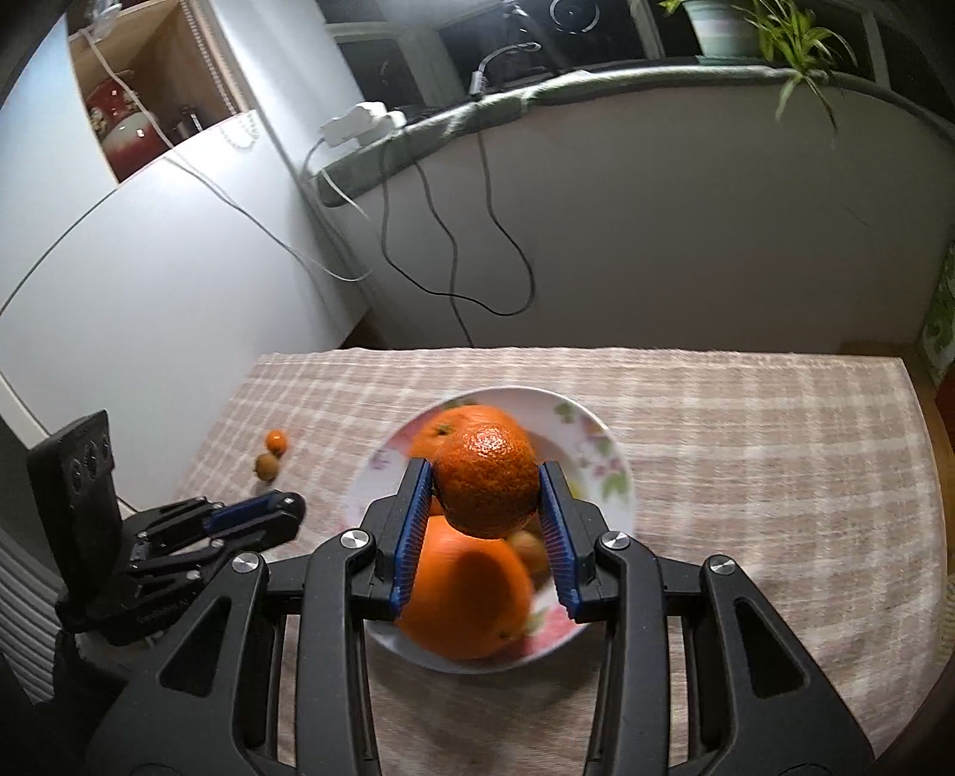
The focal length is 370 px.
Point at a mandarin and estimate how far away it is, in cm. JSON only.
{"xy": [487, 495], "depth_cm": 10.3}
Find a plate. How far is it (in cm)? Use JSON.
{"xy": [603, 453], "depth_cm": 19.1}
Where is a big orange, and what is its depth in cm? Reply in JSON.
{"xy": [466, 597], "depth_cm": 12.1}
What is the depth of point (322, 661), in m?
0.04
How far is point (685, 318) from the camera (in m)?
0.53
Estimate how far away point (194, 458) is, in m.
0.41
